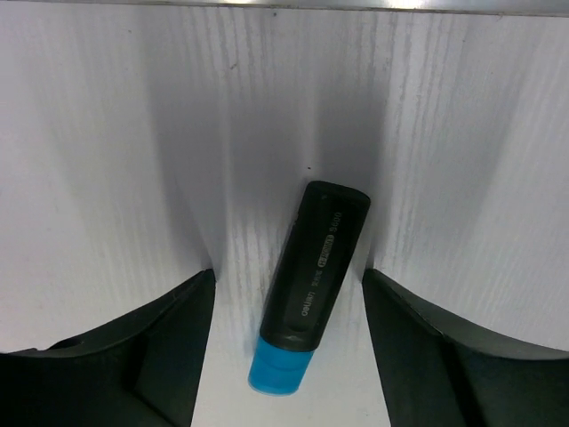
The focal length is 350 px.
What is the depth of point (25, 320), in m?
0.167
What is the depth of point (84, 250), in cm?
14.8
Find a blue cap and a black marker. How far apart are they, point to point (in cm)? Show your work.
Blue cap: pixel (280, 369), depth ~ 15.6 cm
Black marker: pixel (317, 257), depth ~ 13.1 cm
Gap in the image plane ~ 5.5 cm
Depth gap = 15.6 - 13.1 = 2.5 cm
Distance = sqrt(gap in the image plane**2 + depth gap**2) = sqrt(5.5**2 + 2.5**2) = 6.0 cm
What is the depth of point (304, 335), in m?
0.146
